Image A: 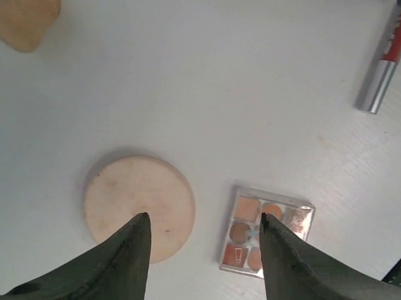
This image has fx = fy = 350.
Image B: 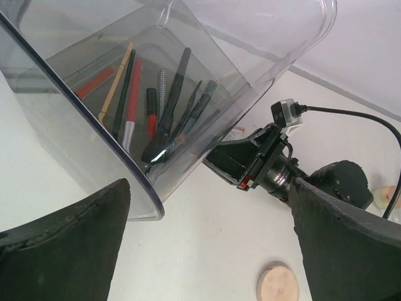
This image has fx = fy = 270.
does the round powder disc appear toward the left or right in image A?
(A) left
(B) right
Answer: (A) left
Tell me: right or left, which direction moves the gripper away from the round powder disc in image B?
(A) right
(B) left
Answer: (B) left
